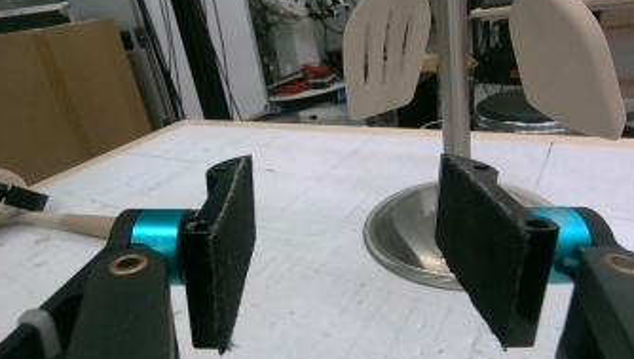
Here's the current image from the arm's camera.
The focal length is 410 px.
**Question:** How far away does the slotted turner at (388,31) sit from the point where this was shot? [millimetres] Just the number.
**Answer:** 294

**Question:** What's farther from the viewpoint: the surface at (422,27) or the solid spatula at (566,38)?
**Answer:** surface at (422,27)

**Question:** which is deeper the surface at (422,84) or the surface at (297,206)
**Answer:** surface at (422,84)

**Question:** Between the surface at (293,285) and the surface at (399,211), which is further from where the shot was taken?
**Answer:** surface at (399,211)

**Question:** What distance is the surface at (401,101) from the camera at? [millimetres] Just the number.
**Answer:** 342

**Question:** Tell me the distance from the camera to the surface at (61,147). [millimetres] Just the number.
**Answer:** 1798

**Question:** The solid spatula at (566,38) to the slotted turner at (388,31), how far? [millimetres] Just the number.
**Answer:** 111

